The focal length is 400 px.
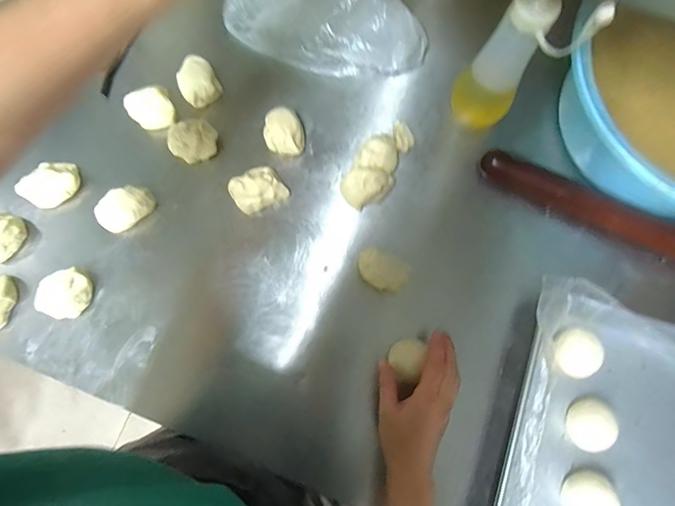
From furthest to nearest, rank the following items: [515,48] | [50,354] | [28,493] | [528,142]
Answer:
[528,142] > [50,354] > [515,48] > [28,493]

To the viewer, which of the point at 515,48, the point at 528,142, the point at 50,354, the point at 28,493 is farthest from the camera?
the point at 528,142

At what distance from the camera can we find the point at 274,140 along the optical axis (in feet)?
1.80

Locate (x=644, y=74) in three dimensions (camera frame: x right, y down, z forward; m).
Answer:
(0.377, -0.220, 0.496)

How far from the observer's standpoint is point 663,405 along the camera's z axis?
0.50 meters

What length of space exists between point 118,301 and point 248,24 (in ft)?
1.44

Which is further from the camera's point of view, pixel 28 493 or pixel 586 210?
pixel 586 210

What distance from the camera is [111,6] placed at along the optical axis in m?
0.27

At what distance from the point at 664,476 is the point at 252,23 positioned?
806 millimetres

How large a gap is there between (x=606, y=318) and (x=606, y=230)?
12.9cm

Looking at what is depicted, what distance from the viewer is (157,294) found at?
1.811ft

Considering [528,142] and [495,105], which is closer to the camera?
[495,105]

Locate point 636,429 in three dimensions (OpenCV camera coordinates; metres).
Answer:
(0.366, 0.217, 0.494)

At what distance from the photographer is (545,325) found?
0.47 m

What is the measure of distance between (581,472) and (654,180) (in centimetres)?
34.4

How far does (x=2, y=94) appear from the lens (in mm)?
252

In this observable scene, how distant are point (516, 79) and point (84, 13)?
0.45m

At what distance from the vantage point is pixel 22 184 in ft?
1.80

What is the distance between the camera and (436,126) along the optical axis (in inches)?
29.73

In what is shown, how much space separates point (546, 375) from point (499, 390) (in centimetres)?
6.7

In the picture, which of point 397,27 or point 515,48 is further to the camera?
point 397,27

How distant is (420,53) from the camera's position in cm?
57.7

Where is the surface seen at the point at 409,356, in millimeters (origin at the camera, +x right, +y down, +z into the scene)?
(86, 124, 486)
